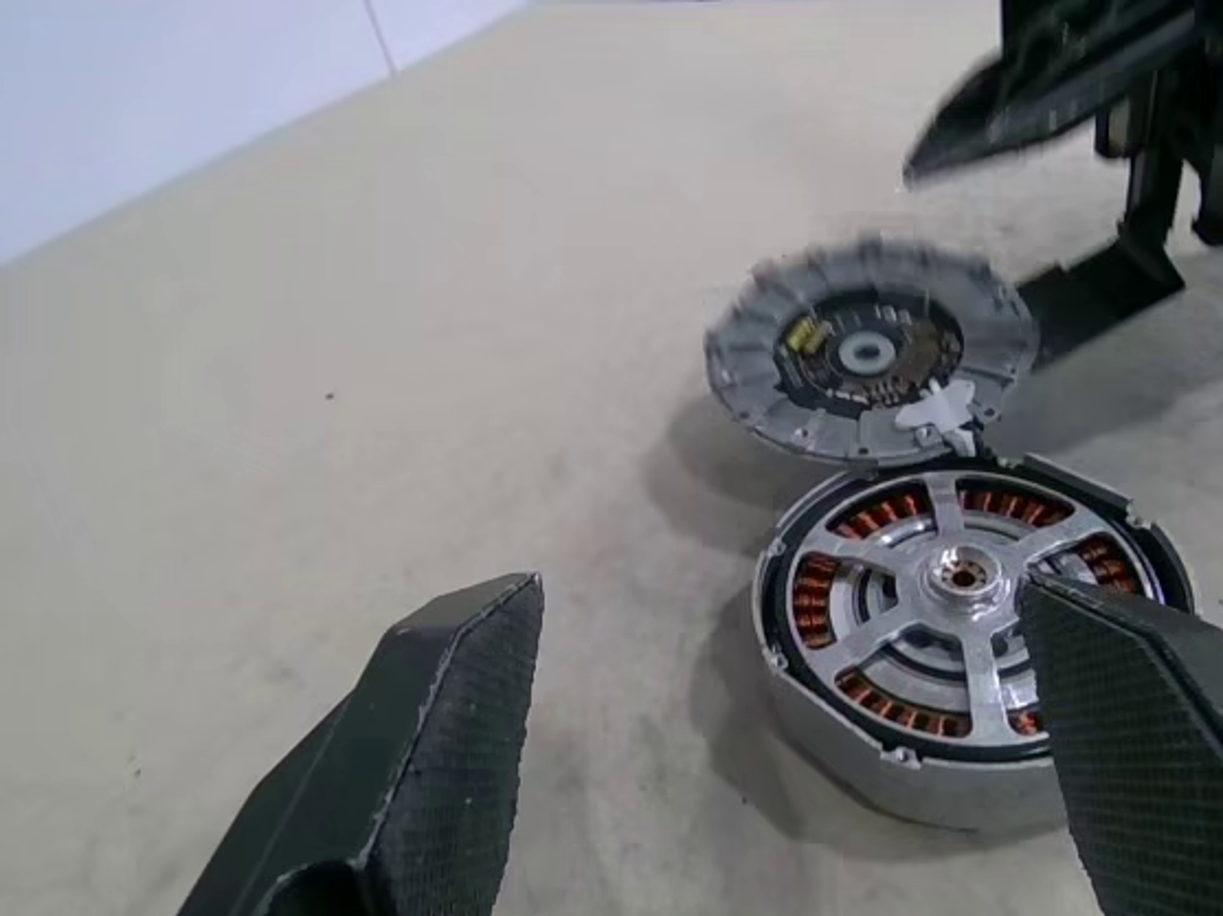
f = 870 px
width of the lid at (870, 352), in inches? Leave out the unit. 3.4
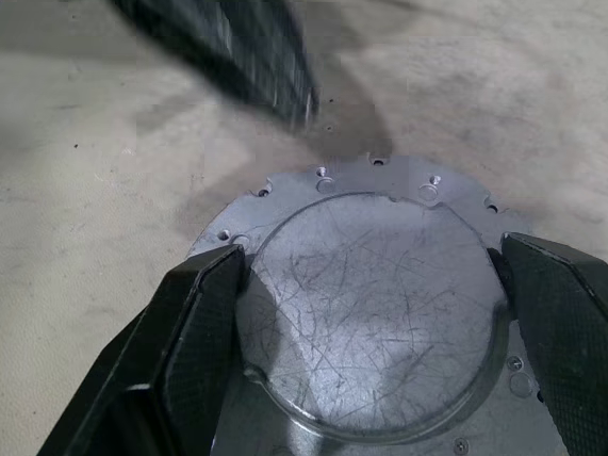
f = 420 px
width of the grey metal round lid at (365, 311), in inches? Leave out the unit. 2.2
